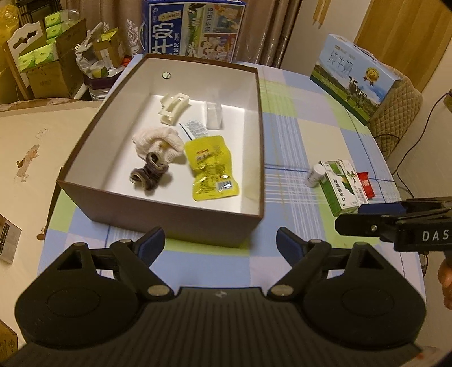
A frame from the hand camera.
Q1. Seen from the camera, is the motion left or right when the hand shifts sideways from where the small white bottle at (x=317, y=172) is to where the yellow snack packet at (x=208, y=153) is?
A1. left

Q2. For someone standing opposite the camera and facing it, is the yellow snack packet at (x=208, y=153) to their left or right of the small white bottle at (x=317, y=172)?
A2. right

